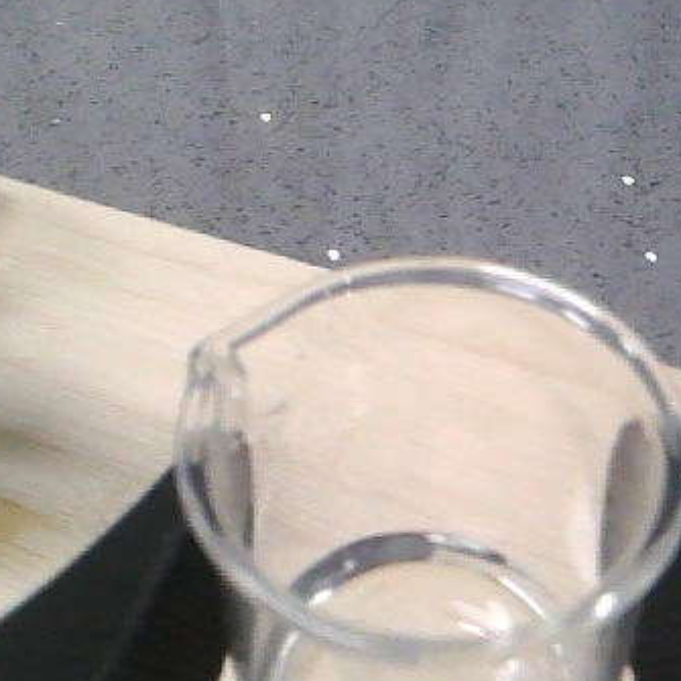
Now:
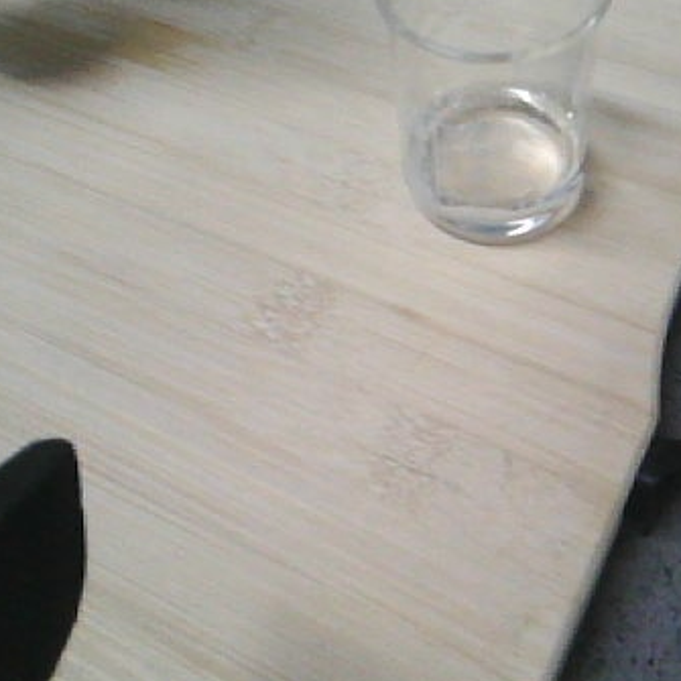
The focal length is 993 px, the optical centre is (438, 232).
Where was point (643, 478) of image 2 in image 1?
out of view
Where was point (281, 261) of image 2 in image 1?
out of view
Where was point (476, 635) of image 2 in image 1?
out of view
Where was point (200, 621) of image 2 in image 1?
out of view
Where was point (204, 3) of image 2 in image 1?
[56, 469]
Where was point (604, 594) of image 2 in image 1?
out of view
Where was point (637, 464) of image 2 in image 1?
out of view
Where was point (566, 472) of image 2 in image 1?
out of view
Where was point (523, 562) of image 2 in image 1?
out of view
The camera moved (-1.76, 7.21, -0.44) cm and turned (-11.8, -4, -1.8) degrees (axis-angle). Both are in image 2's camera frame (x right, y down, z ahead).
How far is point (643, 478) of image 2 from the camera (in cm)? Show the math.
Same point in image 1: out of view, so can't triangulate
Estimated depth: about 20.0 cm
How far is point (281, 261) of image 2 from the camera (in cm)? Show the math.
Same point in image 1: out of view, so can't triangulate
Estimated depth: about 23.3 cm
